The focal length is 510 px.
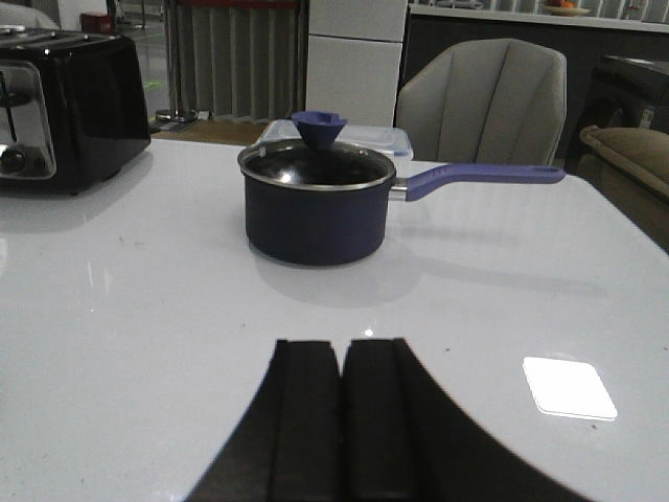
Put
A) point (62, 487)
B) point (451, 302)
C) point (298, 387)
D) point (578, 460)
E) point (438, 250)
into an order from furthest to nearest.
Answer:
1. point (438, 250)
2. point (451, 302)
3. point (578, 460)
4. point (62, 487)
5. point (298, 387)

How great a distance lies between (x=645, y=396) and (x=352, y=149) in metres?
0.367

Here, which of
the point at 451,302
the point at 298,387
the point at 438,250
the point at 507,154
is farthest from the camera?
the point at 507,154

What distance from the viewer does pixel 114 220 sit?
61.2 cm

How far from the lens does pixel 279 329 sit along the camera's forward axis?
439 mm

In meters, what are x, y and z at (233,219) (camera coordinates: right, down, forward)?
(-0.121, -0.025, 0.639)

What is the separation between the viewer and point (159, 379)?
0.377m

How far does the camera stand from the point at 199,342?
0.417m

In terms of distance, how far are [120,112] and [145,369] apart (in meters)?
0.475

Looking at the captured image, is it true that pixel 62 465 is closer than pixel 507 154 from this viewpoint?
Yes

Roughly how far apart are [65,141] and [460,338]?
0.505 m

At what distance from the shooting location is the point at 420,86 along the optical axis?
60.56 inches

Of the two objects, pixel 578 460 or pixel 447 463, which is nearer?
pixel 447 463

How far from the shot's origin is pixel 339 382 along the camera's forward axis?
10.0 cm

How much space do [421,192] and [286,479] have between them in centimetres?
51.2

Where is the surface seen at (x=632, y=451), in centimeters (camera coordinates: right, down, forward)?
(20.0, 14.0, 34.3)

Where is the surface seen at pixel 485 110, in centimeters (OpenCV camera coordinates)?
(46.7, -38.9, 156.4)

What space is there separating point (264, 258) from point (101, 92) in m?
0.336

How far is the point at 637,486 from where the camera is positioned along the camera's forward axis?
0.318 metres

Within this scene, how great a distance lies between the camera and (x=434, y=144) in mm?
1616

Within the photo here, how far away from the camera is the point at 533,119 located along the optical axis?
145.0cm

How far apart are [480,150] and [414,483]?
1.621 metres

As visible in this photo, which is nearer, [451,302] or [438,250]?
[451,302]
